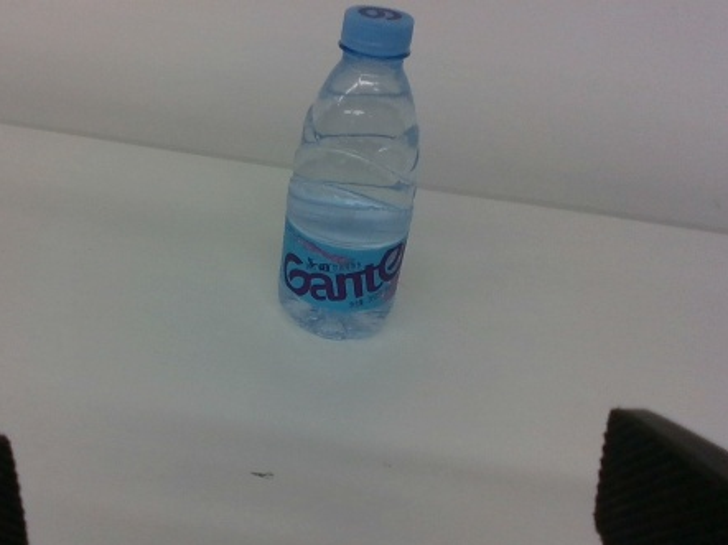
Euclidean distance, fingertips → the bottle?
9.5 inches
Give the horizontal offset in the image from the fingertips to the blue cap.
Right by 1.2 inches
Would a 4 inches advance of the TCP along its approach vector fall short of the blue cap?
Yep
